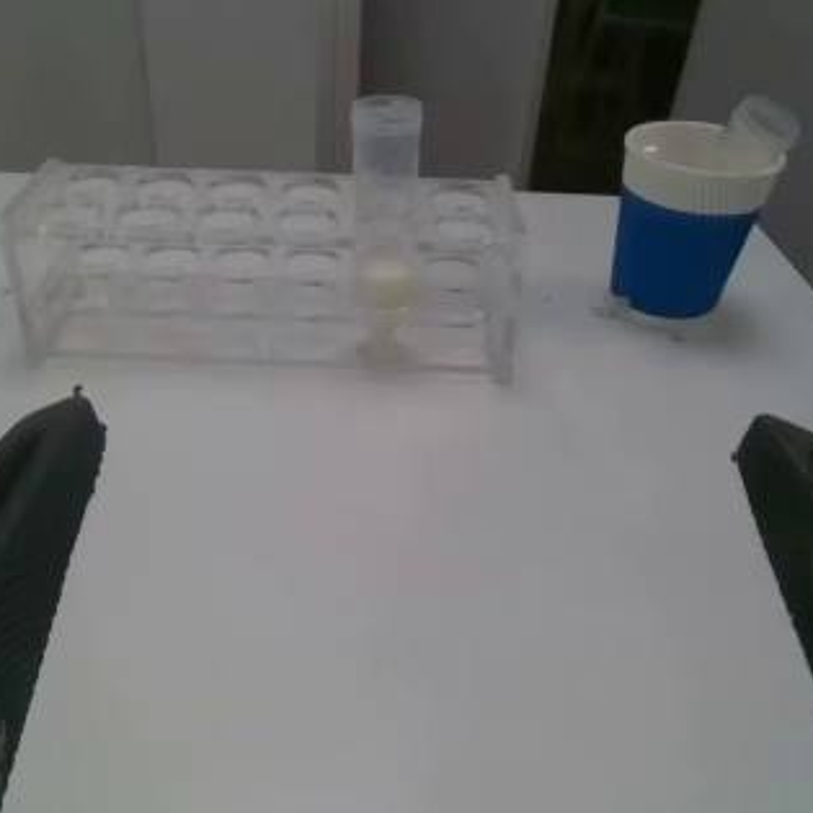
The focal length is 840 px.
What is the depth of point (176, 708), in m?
0.268
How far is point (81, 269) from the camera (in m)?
0.395
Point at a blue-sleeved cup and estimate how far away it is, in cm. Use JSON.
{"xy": [698, 176], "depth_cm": 39.5}
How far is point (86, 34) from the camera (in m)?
1.250
